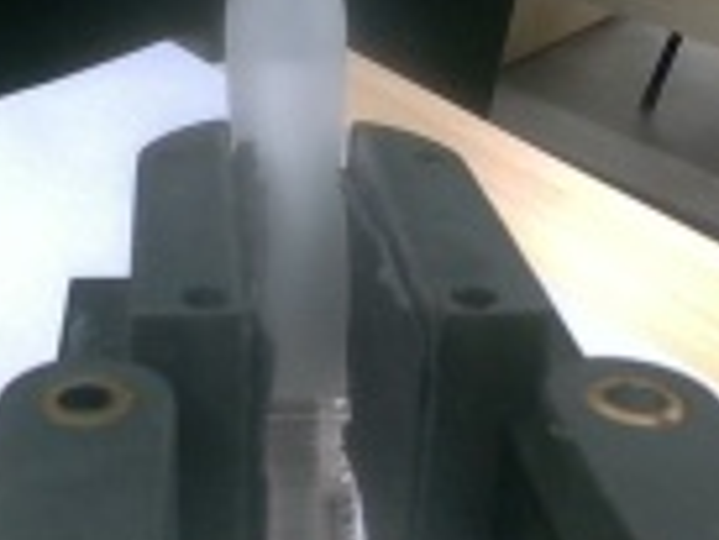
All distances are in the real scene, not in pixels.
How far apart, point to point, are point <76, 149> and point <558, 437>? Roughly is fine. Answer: 0.47 meters
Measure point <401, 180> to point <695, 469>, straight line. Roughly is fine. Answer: 0.03 meters
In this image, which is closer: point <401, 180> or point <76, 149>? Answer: point <401, 180>
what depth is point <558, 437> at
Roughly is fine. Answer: 0.07 meters
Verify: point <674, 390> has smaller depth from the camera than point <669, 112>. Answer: yes
